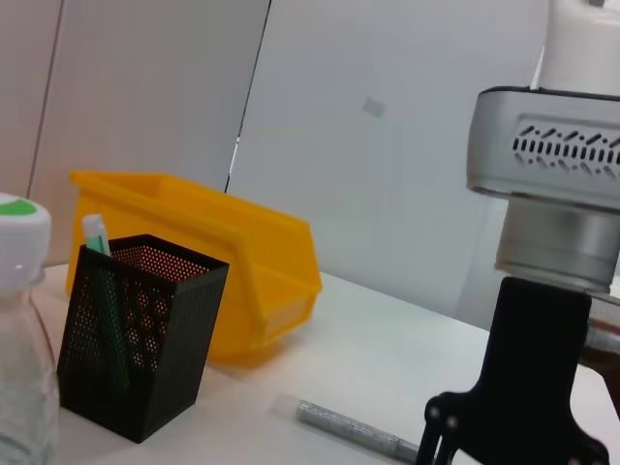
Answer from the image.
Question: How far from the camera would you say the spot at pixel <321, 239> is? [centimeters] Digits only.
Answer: 91.5

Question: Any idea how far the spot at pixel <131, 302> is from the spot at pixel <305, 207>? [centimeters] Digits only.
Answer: 56.8

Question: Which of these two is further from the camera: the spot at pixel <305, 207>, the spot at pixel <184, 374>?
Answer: spot at pixel <305, 207>

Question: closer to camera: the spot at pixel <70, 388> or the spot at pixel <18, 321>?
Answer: spot at pixel <18, 321>

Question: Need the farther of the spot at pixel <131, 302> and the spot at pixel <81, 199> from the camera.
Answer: spot at pixel <81, 199>

